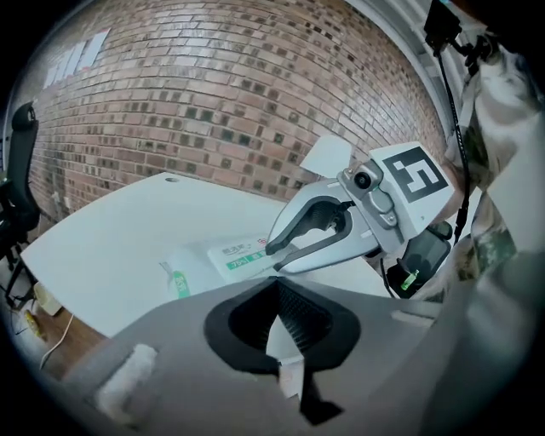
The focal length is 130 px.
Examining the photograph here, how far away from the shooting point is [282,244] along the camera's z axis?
125 millimetres

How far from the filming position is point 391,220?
9.7cm

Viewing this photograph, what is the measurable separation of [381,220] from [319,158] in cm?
42.2

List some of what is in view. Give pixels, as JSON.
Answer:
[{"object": "pack", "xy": [214, 260]}]

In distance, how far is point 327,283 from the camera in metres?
0.230

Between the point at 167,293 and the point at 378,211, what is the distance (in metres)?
0.253

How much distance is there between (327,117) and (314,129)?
98 mm

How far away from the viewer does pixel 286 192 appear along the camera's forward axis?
0.642 meters

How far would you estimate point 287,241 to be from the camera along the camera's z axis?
0.420 feet

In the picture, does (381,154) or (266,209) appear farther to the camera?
(266,209)

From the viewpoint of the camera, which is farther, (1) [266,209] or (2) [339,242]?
(1) [266,209]

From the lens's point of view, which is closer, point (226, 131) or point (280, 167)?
point (226, 131)

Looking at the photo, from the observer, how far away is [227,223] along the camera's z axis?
31.2 cm

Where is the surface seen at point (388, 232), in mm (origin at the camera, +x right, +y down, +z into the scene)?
(113, 16, 100)

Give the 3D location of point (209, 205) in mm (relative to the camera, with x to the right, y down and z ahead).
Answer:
(-187, -30, 358)

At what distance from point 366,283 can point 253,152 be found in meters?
0.616

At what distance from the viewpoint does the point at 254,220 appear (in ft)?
1.241

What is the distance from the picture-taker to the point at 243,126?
47.0cm
